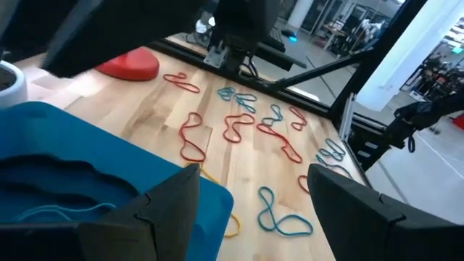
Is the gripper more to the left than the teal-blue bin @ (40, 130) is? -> nope
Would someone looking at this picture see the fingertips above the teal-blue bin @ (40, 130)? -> nope
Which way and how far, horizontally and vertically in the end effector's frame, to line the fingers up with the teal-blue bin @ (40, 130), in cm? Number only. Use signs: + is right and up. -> -23.7, -3.5
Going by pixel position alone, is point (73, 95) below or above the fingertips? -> above
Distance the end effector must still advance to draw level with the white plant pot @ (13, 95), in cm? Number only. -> 14.1
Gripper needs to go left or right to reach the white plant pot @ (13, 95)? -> left
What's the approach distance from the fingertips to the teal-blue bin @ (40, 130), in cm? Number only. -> 16.0
